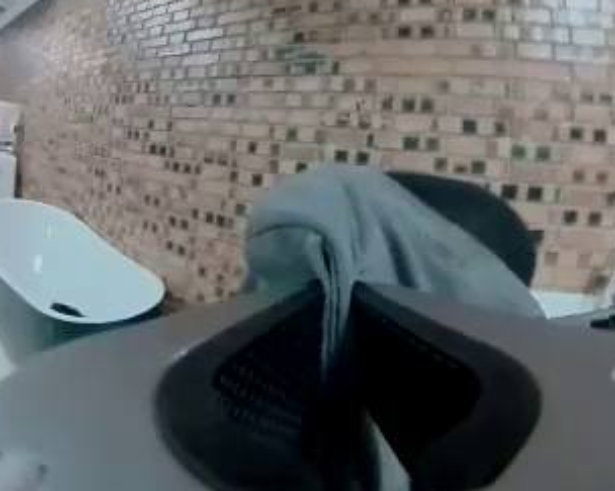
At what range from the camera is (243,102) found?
1.065 meters

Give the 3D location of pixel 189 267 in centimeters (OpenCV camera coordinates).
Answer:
(-51.0, 11.2, 134.2)

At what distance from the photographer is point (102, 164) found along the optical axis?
5.002 feet

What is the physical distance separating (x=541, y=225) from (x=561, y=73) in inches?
18.07

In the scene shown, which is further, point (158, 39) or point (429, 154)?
point (158, 39)

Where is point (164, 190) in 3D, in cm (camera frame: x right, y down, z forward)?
(-64.9, -21.8, 132.6)

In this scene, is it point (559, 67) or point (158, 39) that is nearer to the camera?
point (559, 67)

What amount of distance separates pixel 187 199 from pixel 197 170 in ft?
0.444

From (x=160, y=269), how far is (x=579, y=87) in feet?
5.823

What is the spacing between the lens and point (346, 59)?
86.7 centimetres

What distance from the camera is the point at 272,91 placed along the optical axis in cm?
100.7

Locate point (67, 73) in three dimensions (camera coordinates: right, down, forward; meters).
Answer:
(-1.737, -1.052, 1.622)

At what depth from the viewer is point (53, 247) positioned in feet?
5.169

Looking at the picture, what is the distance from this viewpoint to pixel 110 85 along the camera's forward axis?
1407 millimetres

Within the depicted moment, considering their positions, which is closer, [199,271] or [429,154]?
[429,154]

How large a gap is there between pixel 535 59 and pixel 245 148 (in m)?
1.038

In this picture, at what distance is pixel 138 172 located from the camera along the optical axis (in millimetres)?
1388

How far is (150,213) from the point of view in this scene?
54.84 inches

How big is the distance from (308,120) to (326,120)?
68 millimetres

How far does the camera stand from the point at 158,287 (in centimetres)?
139.7

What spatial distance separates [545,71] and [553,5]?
232 millimetres

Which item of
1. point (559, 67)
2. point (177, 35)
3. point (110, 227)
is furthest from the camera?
point (110, 227)

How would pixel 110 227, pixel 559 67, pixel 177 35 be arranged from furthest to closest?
pixel 110 227
pixel 177 35
pixel 559 67
